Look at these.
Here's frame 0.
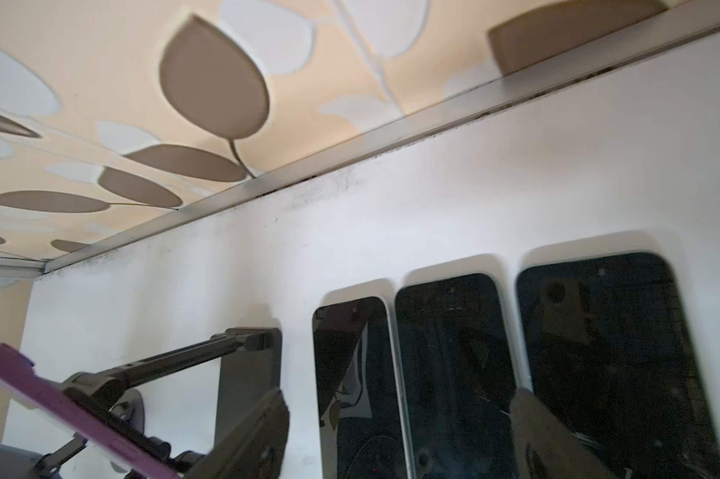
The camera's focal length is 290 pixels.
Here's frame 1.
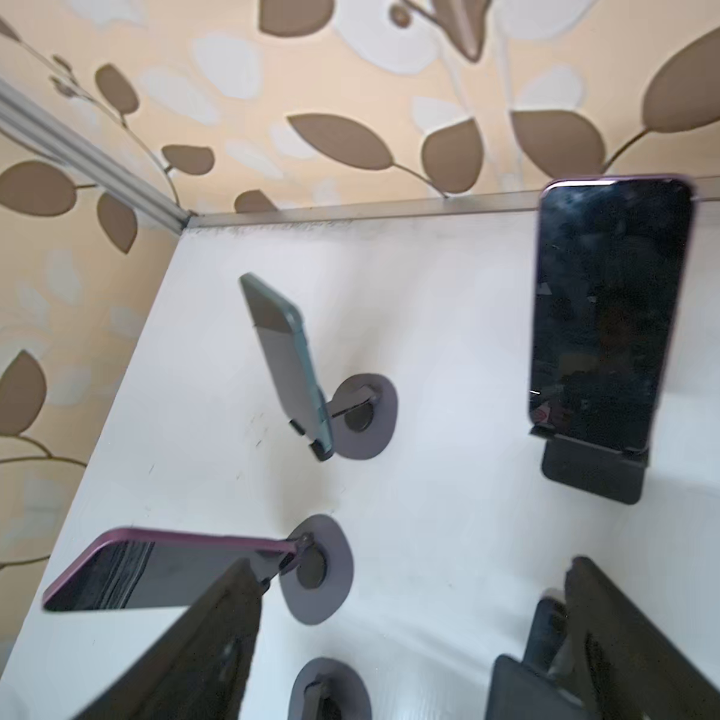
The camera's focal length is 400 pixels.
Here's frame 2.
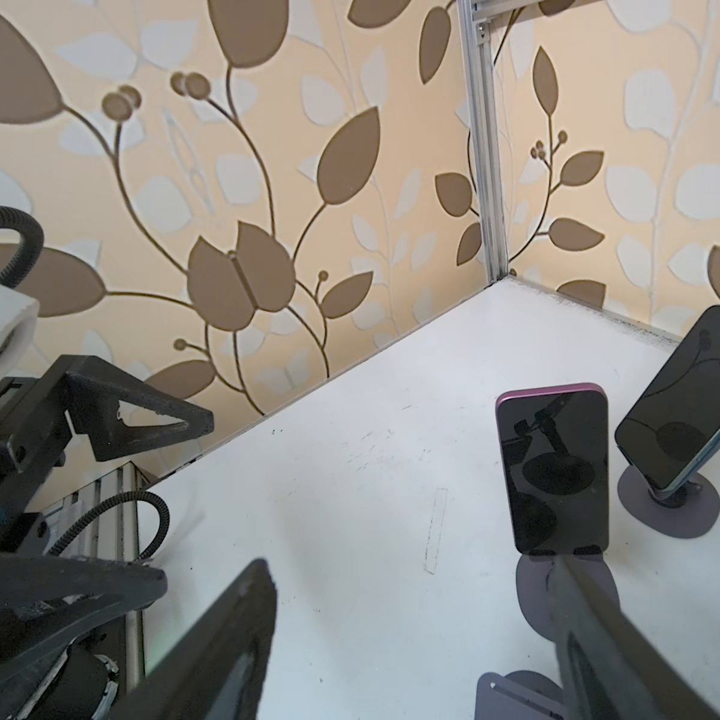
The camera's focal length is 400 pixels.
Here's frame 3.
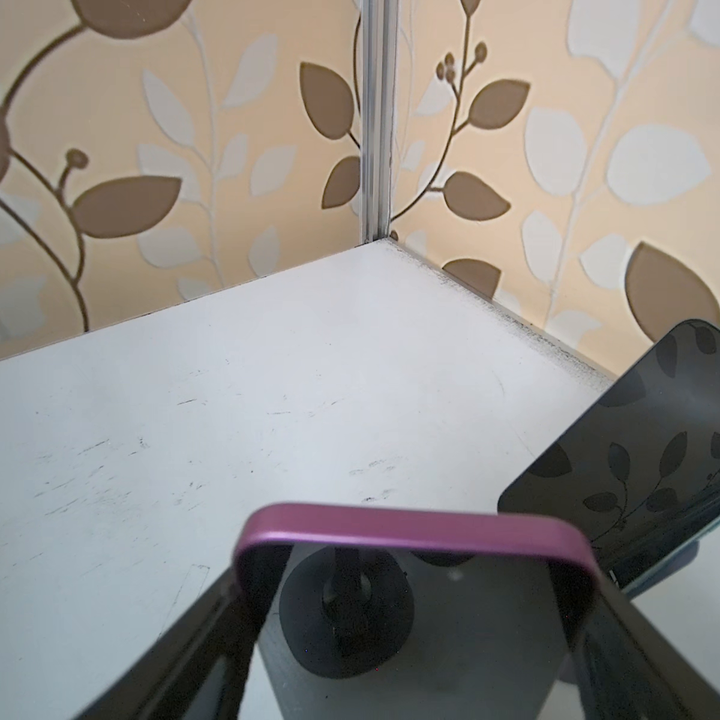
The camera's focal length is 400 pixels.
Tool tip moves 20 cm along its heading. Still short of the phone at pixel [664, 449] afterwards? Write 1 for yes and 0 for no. 0
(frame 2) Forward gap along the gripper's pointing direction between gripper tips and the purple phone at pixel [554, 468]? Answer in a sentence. The forward distance from the fingertips along the gripper's axis to the purple phone at pixel [554, 468] is 15.9 cm.
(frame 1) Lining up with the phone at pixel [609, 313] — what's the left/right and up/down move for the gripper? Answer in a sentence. You point straight at the phone at pixel [609, 313] after moving 10.7 cm right and 0.6 cm up.
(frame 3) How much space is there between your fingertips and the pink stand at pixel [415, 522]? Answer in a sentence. From the fingertips, the distance to the pink stand at pixel [415, 522] comes to 2.8 cm.
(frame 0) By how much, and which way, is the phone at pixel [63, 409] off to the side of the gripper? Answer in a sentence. With respect to the gripper tips, the lateral displacement of the phone at pixel [63, 409] is 16.1 cm left.
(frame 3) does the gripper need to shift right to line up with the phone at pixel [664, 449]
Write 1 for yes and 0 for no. 1
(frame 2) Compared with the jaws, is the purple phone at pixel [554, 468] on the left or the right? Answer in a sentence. Relative to the gripper, the purple phone at pixel [554, 468] is on the right.
